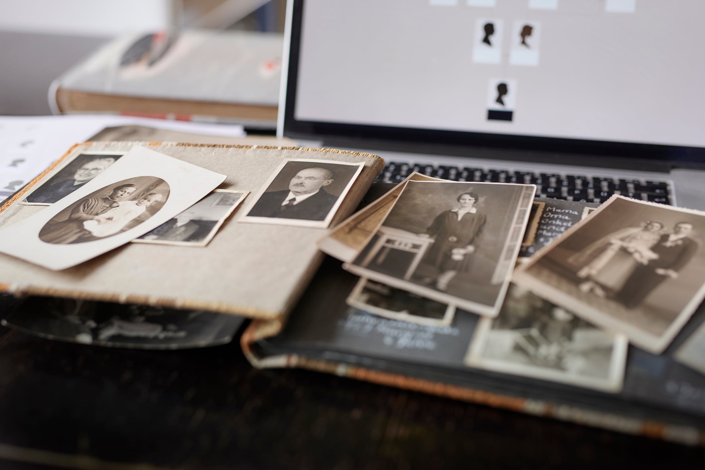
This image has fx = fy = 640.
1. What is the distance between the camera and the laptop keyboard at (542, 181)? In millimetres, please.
468 mm.
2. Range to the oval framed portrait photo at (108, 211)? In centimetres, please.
37.1 cm.
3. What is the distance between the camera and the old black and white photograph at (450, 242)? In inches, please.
13.6 in.
